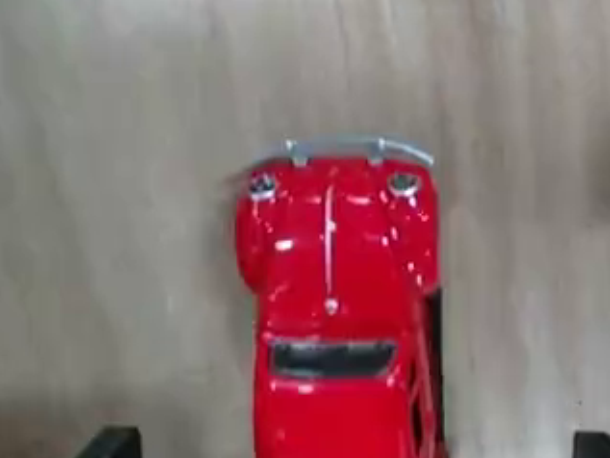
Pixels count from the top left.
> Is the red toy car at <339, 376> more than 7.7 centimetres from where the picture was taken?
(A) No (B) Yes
(B)
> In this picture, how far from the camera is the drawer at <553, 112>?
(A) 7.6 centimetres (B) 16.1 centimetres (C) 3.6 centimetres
(B)
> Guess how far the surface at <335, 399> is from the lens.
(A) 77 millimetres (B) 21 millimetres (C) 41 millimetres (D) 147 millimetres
(D)
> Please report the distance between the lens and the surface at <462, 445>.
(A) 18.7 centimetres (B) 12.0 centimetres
(A)
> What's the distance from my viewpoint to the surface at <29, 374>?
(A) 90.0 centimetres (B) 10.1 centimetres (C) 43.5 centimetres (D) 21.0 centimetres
(D)
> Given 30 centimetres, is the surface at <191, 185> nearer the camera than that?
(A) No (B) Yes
(B)
